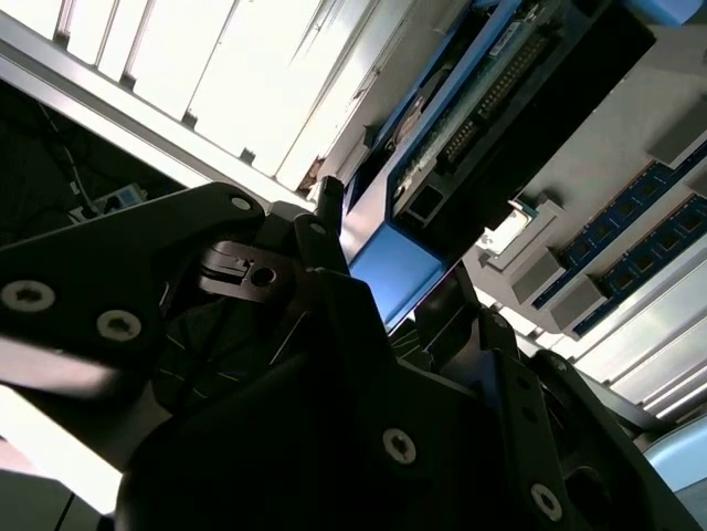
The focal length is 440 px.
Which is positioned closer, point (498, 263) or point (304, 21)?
point (304, 21)

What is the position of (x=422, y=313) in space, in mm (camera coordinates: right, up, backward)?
(23, -17, -146)

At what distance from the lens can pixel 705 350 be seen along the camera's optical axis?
320mm

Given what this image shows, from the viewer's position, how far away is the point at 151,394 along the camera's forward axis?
68 mm

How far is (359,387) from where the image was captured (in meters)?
0.070

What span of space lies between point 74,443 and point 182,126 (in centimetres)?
24.1

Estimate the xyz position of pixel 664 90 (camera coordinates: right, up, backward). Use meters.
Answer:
(0.168, 0.093, -0.232)

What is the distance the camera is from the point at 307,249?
10.5cm

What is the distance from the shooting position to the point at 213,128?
0.264m

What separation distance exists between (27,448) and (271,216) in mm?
72

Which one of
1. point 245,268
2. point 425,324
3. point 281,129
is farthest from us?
point 281,129

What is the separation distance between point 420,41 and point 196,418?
0.226 m

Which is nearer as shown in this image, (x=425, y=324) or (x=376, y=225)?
(x=376, y=225)

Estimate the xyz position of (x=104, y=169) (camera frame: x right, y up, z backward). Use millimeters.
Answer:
(-666, 251, -1165)

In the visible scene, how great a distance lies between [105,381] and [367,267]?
0.241ft

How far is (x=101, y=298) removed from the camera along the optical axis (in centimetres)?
6.7

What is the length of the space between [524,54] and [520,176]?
28 mm

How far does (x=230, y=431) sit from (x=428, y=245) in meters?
0.074

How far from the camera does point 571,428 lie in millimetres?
103

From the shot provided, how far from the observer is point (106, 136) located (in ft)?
0.884

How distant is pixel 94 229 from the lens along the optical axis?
0.261 ft

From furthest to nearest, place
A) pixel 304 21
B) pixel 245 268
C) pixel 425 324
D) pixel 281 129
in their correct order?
1. pixel 281 129
2. pixel 304 21
3. pixel 425 324
4. pixel 245 268
